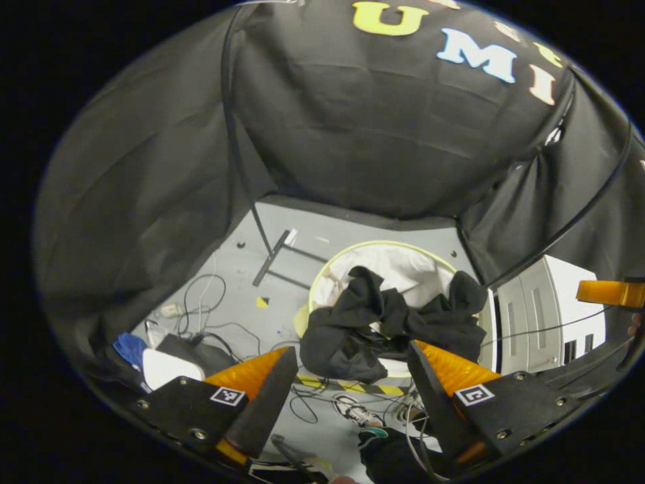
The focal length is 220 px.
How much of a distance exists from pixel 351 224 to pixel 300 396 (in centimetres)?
104.7

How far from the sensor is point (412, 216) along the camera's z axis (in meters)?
1.151

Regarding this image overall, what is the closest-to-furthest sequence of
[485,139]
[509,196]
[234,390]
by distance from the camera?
[234,390]
[485,139]
[509,196]

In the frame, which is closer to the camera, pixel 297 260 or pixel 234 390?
pixel 234 390

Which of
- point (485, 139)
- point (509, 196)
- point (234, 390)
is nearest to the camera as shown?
point (234, 390)

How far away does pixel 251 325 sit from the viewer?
0.907 meters

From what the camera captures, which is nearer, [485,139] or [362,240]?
[485,139]

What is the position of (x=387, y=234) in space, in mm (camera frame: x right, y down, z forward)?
(368, -47, 1179)

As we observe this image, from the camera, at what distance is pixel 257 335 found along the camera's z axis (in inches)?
34.61

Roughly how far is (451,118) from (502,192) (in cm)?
63.0

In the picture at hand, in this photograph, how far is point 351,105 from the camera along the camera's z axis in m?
0.675

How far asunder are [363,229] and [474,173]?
0.701 m

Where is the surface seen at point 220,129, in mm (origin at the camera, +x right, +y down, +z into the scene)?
(-473, -560, 749)

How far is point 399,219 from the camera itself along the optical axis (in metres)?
1.195

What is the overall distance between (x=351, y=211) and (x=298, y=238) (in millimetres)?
358

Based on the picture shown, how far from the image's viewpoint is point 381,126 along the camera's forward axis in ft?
2.381

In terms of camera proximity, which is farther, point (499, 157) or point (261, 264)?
point (261, 264)

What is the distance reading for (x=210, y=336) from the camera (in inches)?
33.75

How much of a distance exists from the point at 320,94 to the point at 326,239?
81.5cm

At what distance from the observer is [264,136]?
89.4 cm

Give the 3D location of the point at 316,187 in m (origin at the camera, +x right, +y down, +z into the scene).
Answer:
(-0.036, -0.339, 1.136)

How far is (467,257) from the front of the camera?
1.116m

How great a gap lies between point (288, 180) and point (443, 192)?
2.739 ft
